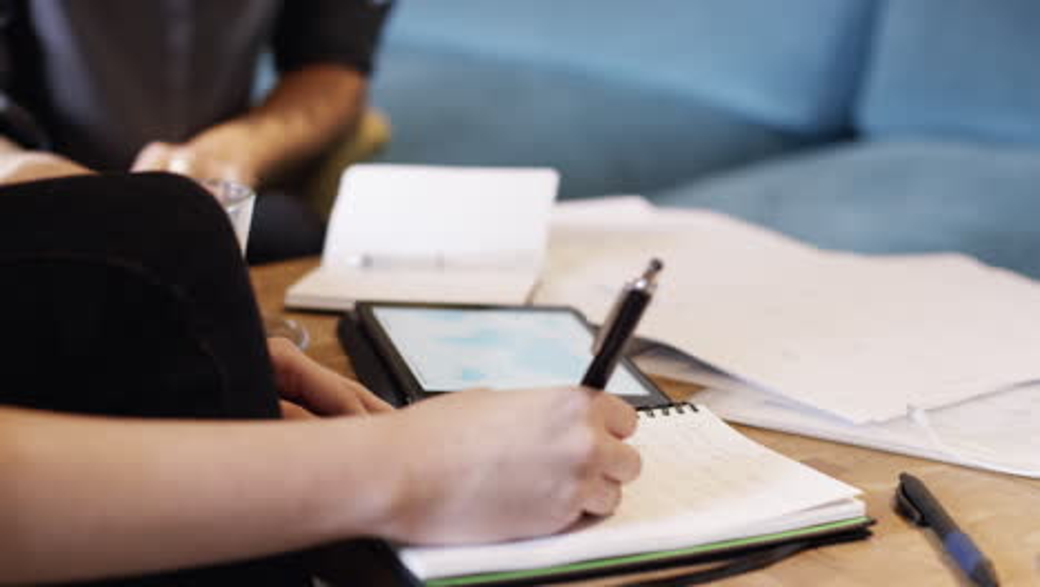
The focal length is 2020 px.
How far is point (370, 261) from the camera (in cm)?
128.6
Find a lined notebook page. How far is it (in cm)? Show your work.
Location: (672, 501)
Opposite edges: (405, 563), (854, 488)
Apparent size = sqrt((854 - 405)^2 + (563 - 488)^2) = 455 px
Actual size ≈ 20.5 cm
Distance = focal length * actual size / apparent size = 2020 * 20.5 / 455 = 91.0 cm
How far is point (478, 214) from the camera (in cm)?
129.7
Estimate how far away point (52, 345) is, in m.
0.824
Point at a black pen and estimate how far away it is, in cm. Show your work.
Location: (621, 325)
Opposite edges: (590, 385), (656, 259)
Apparent size = sqrt((656 - 590)^2 + (385 - 259)^2) = 142 px
Actual size ≈ 6.1 cm
Distance = focal length * actual size / apparent size = 2020 * 6.1 / 142 = 86.8 cm
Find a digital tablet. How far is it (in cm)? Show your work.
Location: (492, 350)
Opposite edges: (365, 330), (667, 399)
Apparent size = sqrt((667 - 365)^2 + (399 - 330)^2) = 310 px
Actual size ≈ 16.9 cm
Distance = focal length * actual size / apparent size = 2020 * 16.9 / 310 = 110.1 cm
